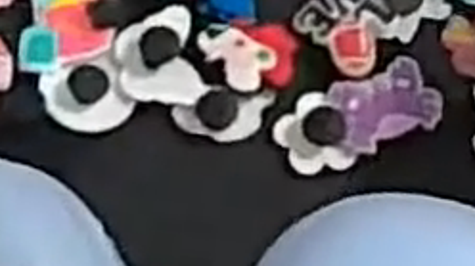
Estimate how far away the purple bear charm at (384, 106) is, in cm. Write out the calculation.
Opposite edges: (340, 141), (443, 99)
Actual size ~ 3.1 cm
Size in the image = sqrt((443 - 340)**2 + (141 - 99)**2) = 111 px
Focal length ~ 1310 px
Depth = focal length * actual size / size in the image = 1310 * 3.1 / 111 = 36.6 cm
